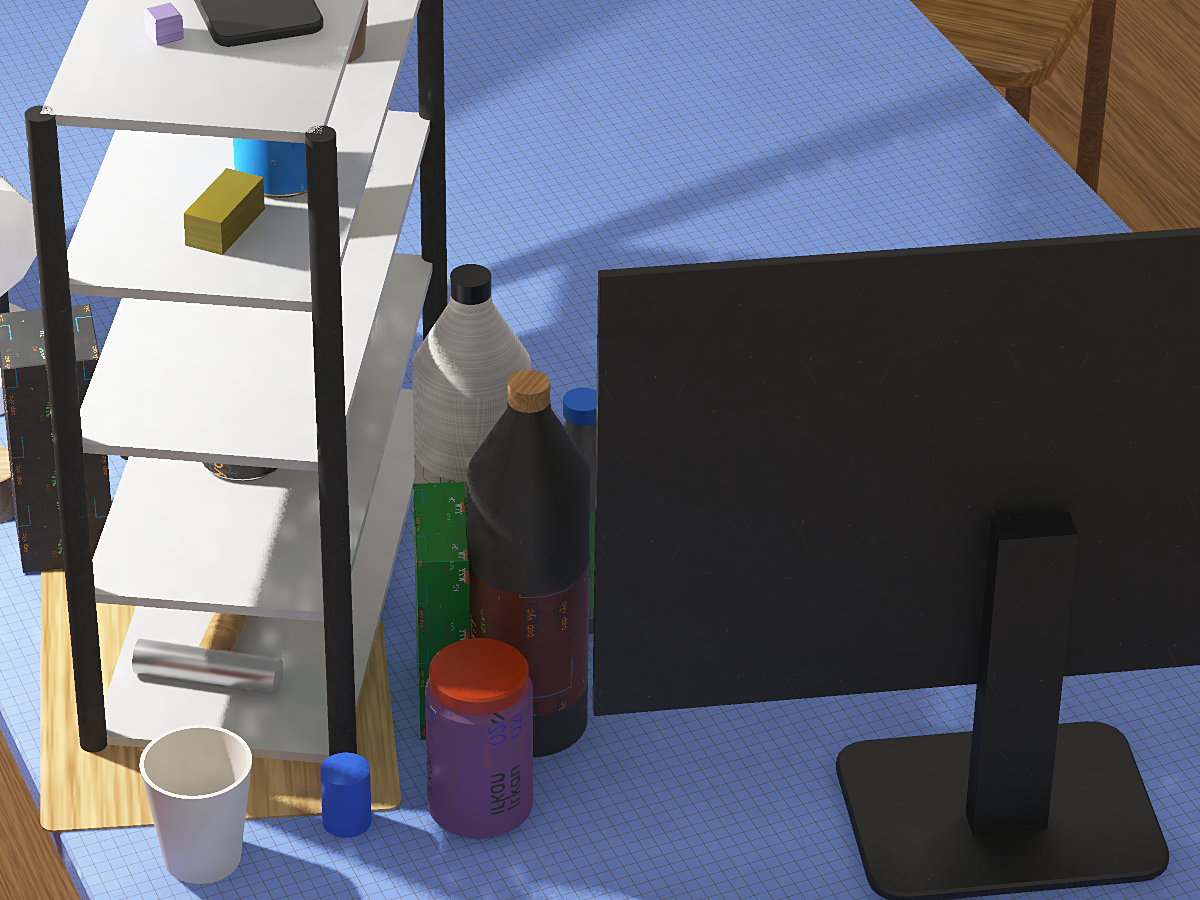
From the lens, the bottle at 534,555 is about 2.85 metres away.
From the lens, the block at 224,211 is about 2.74 metres away.
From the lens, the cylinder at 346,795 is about 2.86 metres away.
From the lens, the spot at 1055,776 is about 2.94 metres away.
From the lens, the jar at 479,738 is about 2.83 metres away.
